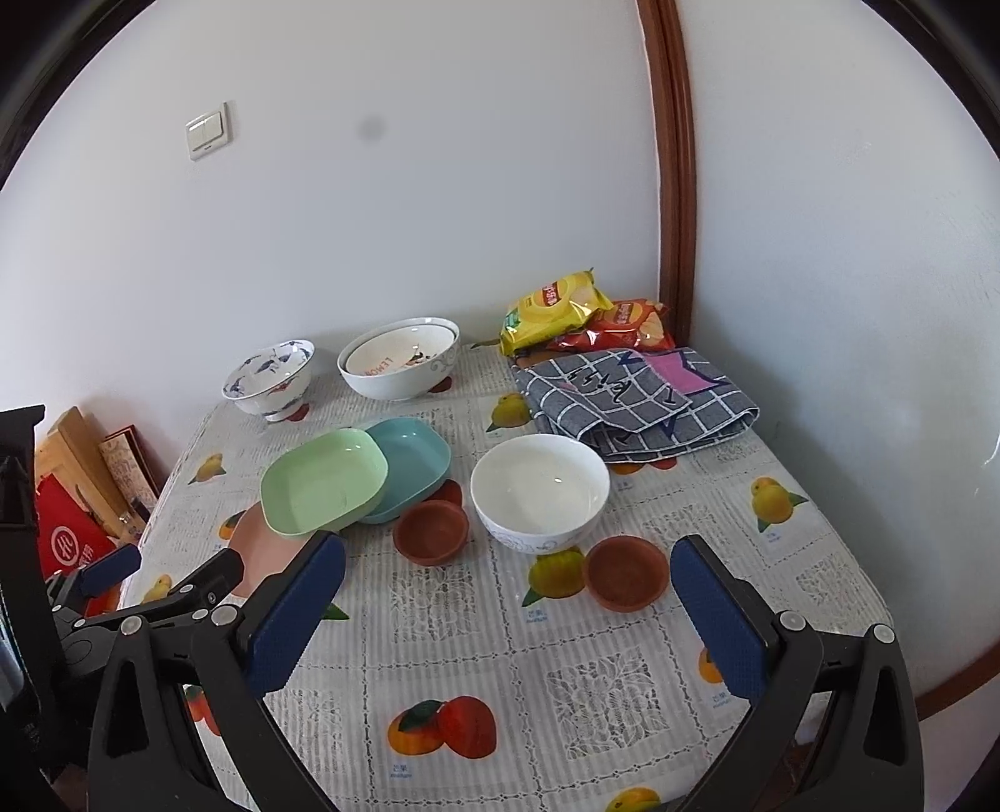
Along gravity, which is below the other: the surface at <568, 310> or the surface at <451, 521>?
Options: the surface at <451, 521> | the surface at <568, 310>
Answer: the surface at <451, 521>
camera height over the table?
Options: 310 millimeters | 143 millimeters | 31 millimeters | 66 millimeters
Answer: 310 millimeters
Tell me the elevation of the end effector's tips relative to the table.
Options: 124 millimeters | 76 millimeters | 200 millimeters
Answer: 200 millimeters
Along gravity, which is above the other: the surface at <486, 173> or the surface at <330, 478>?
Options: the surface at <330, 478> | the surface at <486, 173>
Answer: the surface at <486, 173>
